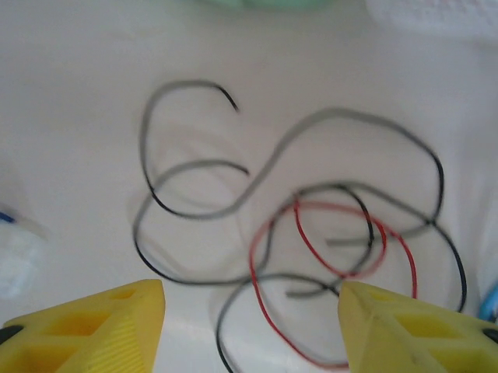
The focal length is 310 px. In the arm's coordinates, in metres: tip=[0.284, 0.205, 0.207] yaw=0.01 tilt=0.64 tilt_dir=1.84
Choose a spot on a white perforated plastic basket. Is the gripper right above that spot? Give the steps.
White perforated plastic basket: at (462, 19)
Going straight down, the gripper lands at: (289, 254)
Error right in the image ≈ 0.138 m
Error up in the image ≈ 0.183 m
Image right, in the arm's axes = (cos(yaw), sin(yaw)) = (cos(0.01), sin(0.01)) = (1.000, 0.010)
Image up, in the arm's axes = (-sin(yaw), cos(yaw)) = (-0.010, 1.000)
Move = error right * image right + error up * image up = 0.138 * (1.000, 0.010) + 0.183 * (-0.010, 1.000) = (0.136, 0.184) m
Target = tip + move = (0.284, 0.205) + (0.136, 0.184) = (0.420, 0.389) m
Length of the move = sqrt(0.136^2 + 0.184^2) = 0.229 m
Lined up (within 0.02 m)? 0.229 >= 0.02, so no
